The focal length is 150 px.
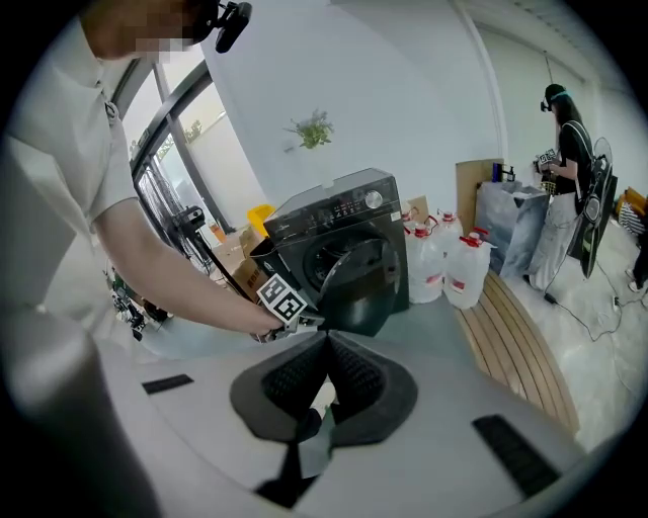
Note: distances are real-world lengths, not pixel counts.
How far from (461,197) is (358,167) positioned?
99.8 cm

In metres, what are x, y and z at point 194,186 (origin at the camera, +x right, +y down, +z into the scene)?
(-1.760, -0.967, 1.558)

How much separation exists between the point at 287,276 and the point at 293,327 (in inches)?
44.35

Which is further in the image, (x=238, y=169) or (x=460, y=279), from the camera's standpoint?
(x=238, y=169)

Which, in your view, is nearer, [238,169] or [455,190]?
[455,190]

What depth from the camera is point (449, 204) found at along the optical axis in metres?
1.160

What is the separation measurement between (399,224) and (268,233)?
575mm

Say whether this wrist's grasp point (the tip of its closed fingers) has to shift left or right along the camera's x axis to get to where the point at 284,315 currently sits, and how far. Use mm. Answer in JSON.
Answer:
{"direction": "left", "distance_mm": 85}

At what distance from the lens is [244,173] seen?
144.6 cm

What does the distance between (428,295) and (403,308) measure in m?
0.183

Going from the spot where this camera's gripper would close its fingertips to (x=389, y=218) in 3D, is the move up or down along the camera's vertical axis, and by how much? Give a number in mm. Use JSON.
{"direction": "up", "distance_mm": 218}

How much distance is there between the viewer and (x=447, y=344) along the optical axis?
0.663 meters

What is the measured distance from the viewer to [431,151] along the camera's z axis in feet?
3.079

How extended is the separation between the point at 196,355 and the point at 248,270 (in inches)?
45.91

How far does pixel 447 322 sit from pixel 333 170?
1.335m

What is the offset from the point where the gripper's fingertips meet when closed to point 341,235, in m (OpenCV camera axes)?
(0.067, -0.153, 0.527)

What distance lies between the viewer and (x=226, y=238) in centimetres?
165.2

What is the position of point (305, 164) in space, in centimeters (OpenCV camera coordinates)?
(-17.8, -76.7, 112.0)

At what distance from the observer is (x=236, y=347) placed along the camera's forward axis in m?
1.183

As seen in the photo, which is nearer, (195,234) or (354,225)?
(354,225)

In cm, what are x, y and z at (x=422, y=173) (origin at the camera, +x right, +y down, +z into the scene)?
(78.3, -70.6, 105.0)

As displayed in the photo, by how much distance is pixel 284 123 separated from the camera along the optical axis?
944 mm

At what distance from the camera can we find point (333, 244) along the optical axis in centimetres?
66.6

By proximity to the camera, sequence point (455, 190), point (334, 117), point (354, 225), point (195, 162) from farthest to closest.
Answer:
point (195, 162), point (455, 190), point (334, 117), point (354, 225)

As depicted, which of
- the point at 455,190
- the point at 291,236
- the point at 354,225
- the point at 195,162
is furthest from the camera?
the point at 195,162

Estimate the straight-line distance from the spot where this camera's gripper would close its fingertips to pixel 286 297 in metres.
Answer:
0.219

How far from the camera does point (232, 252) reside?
4.945 feet
